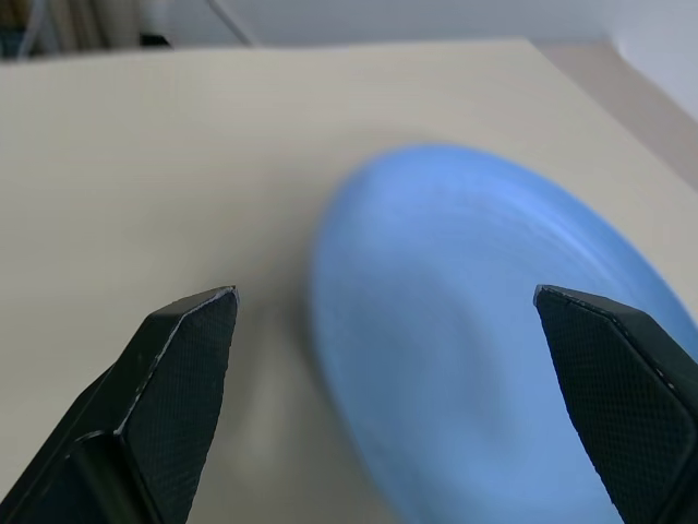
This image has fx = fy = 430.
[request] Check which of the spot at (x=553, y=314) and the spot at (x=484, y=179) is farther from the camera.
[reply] spot at (x=484, y=179)
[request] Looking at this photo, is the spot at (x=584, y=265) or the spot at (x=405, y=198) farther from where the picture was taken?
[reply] spot at (x=584, y=265)
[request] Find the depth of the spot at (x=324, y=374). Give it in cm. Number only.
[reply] 12.6
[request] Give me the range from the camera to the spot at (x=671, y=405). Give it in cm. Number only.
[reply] 6.2
